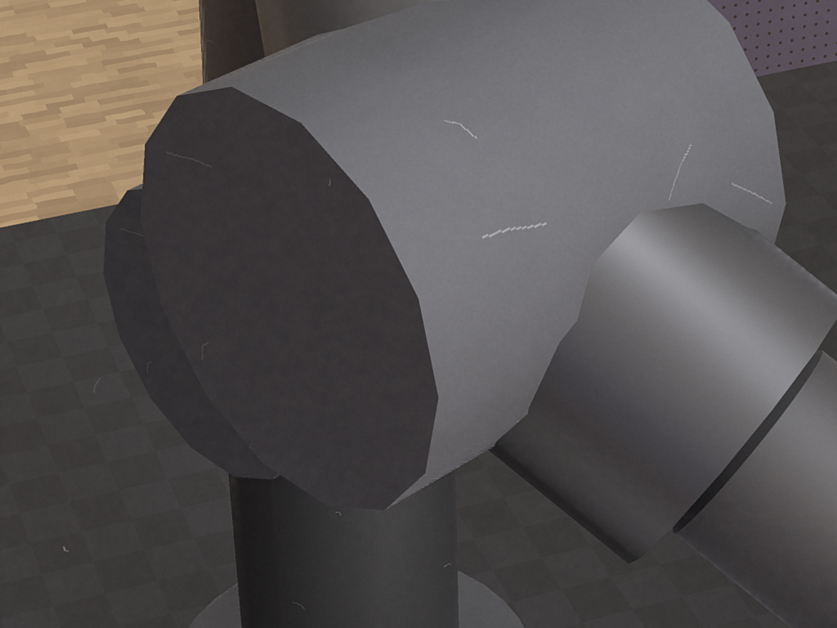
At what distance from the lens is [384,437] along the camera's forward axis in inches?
18.41

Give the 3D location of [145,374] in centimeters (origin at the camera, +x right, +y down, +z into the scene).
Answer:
(-7.8, 1.7, 71.6)

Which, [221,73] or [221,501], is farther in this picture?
[221,501]

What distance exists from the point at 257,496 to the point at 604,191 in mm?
280

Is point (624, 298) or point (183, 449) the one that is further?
point (183, 449)

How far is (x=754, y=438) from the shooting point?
477 millimetres

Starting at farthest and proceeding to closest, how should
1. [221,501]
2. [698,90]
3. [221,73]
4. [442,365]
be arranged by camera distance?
[221,501], [221,73], [698,90], [442,365]

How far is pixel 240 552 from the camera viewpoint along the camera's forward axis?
75.2 cm

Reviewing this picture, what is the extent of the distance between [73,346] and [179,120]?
534 mm

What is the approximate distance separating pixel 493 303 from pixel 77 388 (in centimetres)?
54.5

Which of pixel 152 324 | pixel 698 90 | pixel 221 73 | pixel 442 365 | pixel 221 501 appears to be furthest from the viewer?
pixel 221 501

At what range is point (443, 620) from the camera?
76.0cm

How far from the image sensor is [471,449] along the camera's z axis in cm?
47.3

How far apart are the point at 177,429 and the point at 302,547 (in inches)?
1.98

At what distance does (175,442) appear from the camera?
94.5 centimetres

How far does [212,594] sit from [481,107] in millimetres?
440

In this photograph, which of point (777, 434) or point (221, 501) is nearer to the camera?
point (777, 434)

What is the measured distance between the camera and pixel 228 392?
0.51m

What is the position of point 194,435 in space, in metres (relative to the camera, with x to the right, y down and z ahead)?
(-0.063, 0.034, 0.708)

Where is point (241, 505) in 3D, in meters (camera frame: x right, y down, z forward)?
(-0.052, 0.056, 0.734)

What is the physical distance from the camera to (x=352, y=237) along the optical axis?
449mm

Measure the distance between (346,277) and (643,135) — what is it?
0.214ft

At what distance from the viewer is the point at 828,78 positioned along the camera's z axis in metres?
1.17
